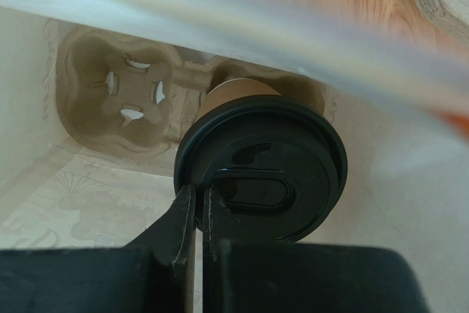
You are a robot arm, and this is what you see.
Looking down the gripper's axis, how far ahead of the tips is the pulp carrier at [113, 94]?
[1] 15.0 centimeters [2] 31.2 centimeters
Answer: 1
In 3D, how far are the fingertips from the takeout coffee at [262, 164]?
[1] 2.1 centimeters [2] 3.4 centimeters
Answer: 2
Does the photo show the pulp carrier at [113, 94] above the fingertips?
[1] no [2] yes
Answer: 2
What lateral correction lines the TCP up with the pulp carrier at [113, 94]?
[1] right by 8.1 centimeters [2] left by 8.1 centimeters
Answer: 2
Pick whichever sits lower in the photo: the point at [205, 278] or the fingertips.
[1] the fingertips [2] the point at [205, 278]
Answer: 2
